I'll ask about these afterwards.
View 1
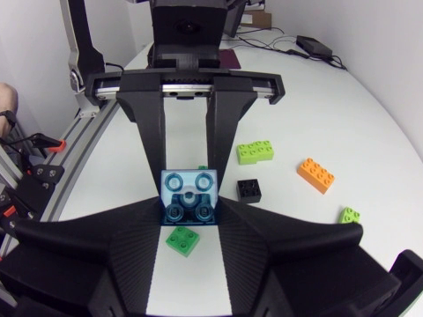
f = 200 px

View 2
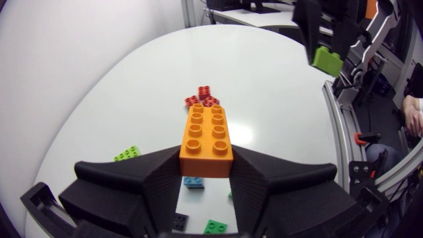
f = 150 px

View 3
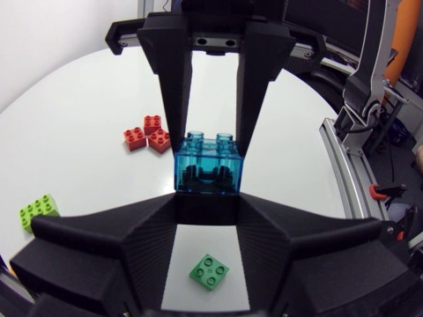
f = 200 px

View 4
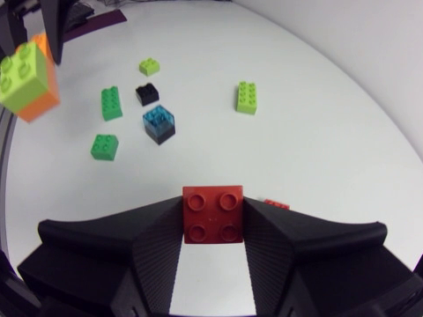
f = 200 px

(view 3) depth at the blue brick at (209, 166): 9.6 cm.
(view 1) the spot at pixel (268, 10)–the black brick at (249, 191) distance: 233.1 cm.
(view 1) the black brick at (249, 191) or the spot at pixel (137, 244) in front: The spot at pixel (137, 244).
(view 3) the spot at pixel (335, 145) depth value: 35.8 cm.
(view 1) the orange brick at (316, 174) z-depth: 30.2 cm.
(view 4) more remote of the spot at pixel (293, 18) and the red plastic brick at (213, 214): The spot at pixel (293, 18).
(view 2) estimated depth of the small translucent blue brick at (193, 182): 21.8 cm.
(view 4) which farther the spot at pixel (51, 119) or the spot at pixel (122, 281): The spot at pixel (51, 119).
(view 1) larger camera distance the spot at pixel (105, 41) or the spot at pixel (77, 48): The spot at pixel (105, 41).
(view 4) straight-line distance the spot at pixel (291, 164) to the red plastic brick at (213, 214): 21.5 cm.
